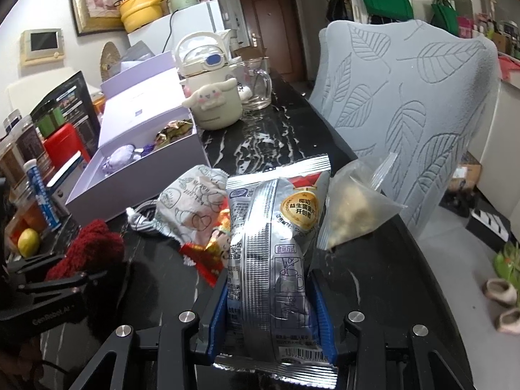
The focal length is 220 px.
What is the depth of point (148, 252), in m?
0.200
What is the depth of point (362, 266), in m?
0.155
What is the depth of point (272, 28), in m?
2.713
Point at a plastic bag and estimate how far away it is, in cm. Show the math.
Location: (357, 208)
Edge pixels: (343, 167), (370, 232)
Apparent size = sqrt((370 - 343)^2 + (232 - 167)^2) = 70 px
Real size: about 5.5 cm
Depth = focal length * real size / apparent size = 220 * 5.5 / 70 = 17.3 cm
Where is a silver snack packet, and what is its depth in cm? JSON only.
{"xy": [277, 206], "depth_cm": 10.4}
